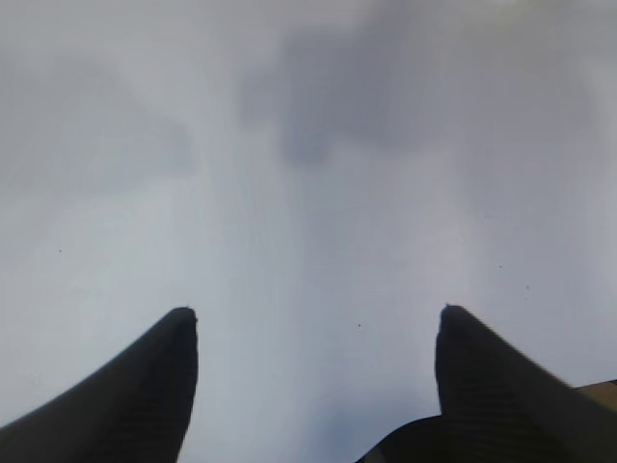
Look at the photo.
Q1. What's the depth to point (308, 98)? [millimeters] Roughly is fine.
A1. 251 mm

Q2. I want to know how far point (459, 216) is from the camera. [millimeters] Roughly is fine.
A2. 273 mm

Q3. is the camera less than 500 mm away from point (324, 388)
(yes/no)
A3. Yes

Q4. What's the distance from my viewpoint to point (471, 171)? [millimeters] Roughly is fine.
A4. 271 mm

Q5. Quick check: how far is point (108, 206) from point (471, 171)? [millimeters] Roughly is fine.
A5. 198 mm

